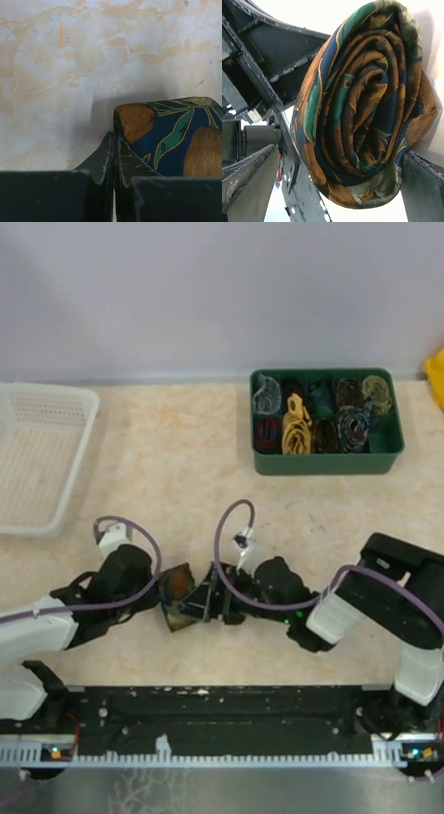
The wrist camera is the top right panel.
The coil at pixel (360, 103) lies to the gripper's right.
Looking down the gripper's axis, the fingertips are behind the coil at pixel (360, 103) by 6 millimetres.
